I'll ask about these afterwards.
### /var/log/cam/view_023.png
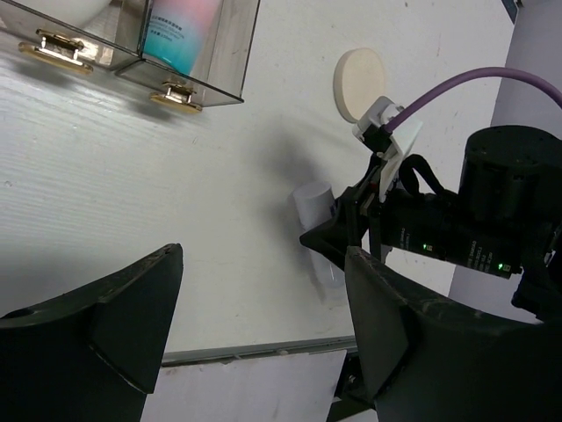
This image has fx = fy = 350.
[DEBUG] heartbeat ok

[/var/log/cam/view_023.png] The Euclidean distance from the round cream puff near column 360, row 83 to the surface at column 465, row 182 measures 22 cm.
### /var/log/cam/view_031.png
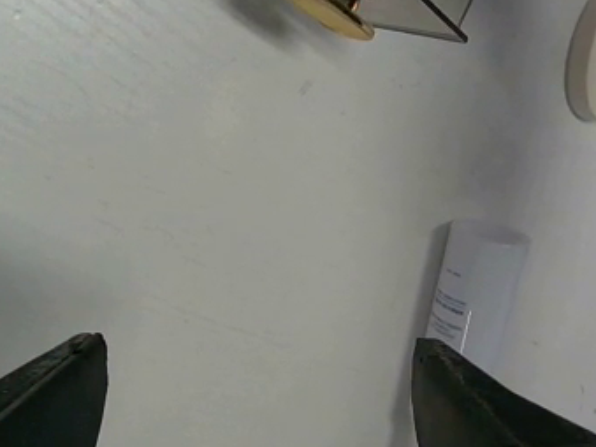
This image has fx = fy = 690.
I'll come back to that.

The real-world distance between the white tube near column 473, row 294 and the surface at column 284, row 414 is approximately 12 cm.
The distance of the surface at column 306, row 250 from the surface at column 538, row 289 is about 22 cm.
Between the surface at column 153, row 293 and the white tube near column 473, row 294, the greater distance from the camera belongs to the white tube near column 473, row 294.
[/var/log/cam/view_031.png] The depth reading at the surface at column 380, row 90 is 33 cm.
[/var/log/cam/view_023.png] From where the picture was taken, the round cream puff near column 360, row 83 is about 42 cm away.
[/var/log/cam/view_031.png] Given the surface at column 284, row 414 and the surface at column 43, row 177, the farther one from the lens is the surface at column 284, row 414.
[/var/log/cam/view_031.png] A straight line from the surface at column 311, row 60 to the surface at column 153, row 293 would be 12 cm long.
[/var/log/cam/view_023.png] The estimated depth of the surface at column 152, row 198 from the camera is 30 cm.
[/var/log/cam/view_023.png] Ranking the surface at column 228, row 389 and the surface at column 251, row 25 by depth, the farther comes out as the surface at column 228, row 389.
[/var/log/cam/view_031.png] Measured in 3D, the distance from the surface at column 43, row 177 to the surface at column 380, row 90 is 16 cm.
